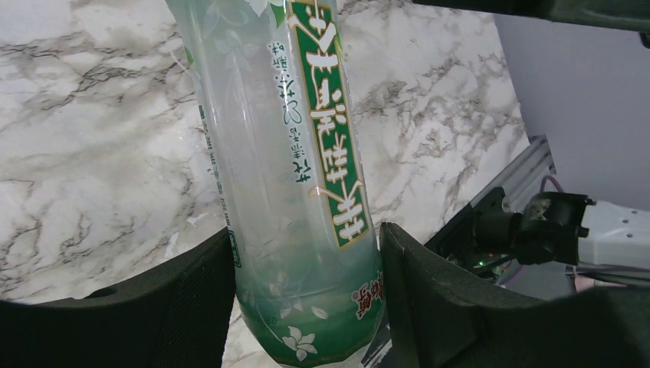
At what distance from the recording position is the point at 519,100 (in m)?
0.680

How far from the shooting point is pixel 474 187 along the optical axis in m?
0.531

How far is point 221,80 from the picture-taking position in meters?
0.103

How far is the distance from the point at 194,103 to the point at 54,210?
0.130 metres

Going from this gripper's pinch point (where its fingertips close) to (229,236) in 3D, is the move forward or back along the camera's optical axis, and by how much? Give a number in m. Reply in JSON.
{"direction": "back", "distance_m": 0.025}

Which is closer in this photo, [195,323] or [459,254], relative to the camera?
[195,323]

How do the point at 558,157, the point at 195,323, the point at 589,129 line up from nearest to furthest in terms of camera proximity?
the point at 195,323 → the point at 589,129 → the point at 558,157

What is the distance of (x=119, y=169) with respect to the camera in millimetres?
254

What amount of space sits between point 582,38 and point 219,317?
719mm

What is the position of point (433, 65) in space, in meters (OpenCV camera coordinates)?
(0.155, -0.181, 0.488)

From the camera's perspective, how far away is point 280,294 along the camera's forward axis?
0.110 m

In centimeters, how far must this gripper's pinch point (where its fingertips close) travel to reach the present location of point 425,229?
34.1

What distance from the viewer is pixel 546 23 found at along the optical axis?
0.588m

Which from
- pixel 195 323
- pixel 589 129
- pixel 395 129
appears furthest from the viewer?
pixel 589 129

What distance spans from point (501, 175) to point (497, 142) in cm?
5.9

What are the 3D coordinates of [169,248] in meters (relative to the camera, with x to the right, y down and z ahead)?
(-0.130, 0.050, 0.271)

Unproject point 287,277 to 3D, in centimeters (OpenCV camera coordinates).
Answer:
(-1.3, 2.9, 10.9)

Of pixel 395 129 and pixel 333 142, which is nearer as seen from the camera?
pixel 333 142

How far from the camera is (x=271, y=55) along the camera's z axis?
3.96 inches

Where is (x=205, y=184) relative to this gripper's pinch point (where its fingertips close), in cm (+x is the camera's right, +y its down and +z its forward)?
(-10.0, -2.2, 14.1)

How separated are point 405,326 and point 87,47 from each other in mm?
289

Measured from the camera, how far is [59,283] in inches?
9.03

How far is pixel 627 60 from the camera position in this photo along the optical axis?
1.762 ft

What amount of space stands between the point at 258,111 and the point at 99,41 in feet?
0.751

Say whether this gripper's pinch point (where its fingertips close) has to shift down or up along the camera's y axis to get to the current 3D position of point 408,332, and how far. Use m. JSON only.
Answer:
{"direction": "down", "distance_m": 0.026}

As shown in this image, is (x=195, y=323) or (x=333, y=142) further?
(x=333, y=142)

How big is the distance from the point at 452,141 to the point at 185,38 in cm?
46.4
